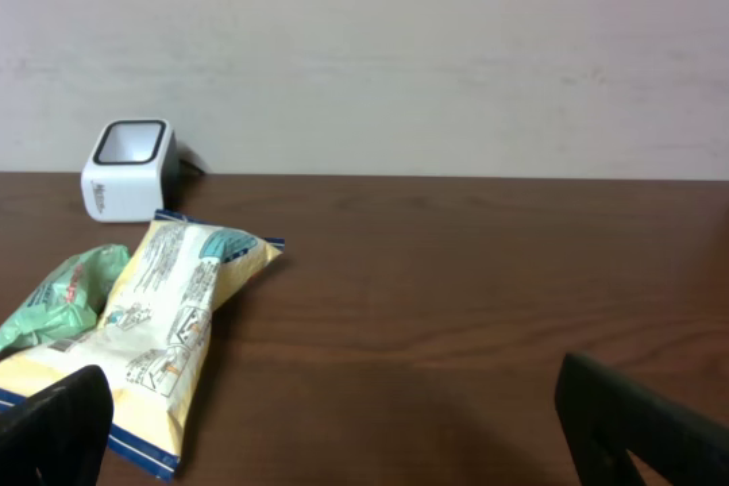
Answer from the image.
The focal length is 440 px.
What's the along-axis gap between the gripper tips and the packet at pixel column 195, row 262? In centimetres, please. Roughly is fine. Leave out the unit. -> 22
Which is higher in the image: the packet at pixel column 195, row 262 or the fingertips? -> the packet at pixel column 195, row 262
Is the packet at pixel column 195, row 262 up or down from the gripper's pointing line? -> down
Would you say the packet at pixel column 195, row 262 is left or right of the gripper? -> left
